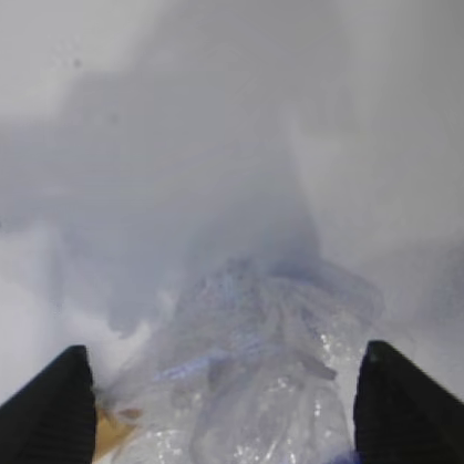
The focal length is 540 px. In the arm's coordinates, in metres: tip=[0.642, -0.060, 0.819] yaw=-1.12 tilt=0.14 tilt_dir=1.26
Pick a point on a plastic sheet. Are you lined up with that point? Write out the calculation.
Plastic sheet: at (247, 410)
Where the gripper would land: (228, 312)
Gap right in the picture: about 0.005 m
Gap up in the picture: about -0.028 m
Picture right, in the arm's axes = (cos(yaw), sin(yaw)) = (cos(-1.12), sin(-1.12)) = (0.436, -0.900)
Picture up, in the arm's axes = (-sin(yaw), cos(yaw)) = (0.900, 0.436)
Move = gap right * picture right + gap up * picture up = 0.005 * (0.436, -0.900) + (-0.028) * (0.900, 0.436) = (-0.023, -0.017) m
Goal = tip + move = (0.642, -0.060) + (-0.023, -0.017) = (0.619, -0.077) m
Length of the move = sqrt((-0.023)^2 + (-0.017)^2) = 0.029 m
Lined up (within 0.02 m)? 0.029 >= 0.02, so no
